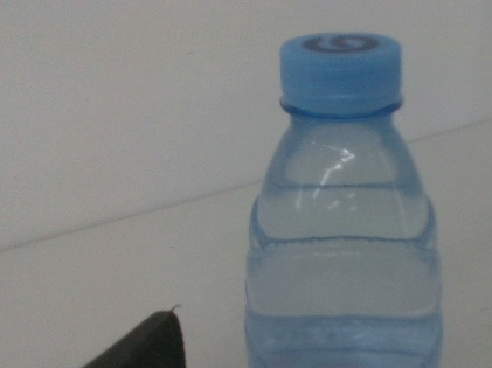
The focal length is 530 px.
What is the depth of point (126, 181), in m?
0.39
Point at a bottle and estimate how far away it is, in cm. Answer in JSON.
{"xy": [345, 331], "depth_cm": 28.4}
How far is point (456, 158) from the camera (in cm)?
47.2
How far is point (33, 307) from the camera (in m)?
0.30
